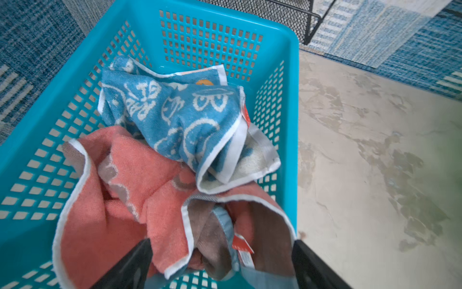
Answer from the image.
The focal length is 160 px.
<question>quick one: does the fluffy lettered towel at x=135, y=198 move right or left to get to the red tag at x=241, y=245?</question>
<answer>Right.</answer>
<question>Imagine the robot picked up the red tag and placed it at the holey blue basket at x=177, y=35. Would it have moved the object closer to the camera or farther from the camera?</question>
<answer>Farther.</answer>
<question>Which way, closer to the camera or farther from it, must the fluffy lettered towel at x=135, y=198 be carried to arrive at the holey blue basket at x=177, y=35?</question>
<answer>Farther.</answer>
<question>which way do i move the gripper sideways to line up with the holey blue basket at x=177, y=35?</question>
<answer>Left.</answer>
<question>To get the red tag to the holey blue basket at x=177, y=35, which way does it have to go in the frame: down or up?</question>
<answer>Up.</answer>
